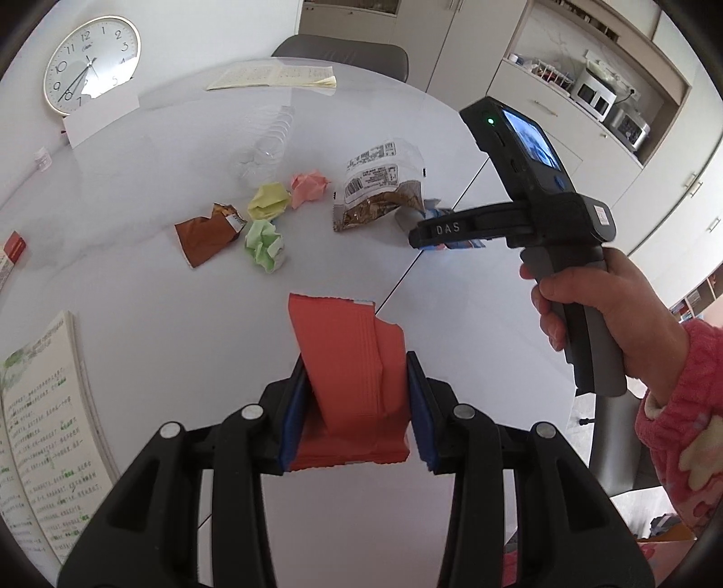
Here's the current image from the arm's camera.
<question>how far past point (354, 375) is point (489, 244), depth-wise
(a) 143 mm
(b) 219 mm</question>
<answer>b</answer>
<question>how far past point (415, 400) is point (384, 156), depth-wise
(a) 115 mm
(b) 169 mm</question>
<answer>b</answer>
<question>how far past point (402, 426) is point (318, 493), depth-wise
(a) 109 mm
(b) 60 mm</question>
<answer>b</answer>
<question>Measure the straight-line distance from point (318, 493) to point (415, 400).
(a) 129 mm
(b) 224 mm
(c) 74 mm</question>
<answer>a</answer>
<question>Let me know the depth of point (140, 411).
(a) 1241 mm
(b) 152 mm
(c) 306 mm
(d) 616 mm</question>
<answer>b</answer>
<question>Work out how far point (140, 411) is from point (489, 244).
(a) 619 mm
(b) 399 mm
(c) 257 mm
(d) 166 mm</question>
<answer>b</answer>
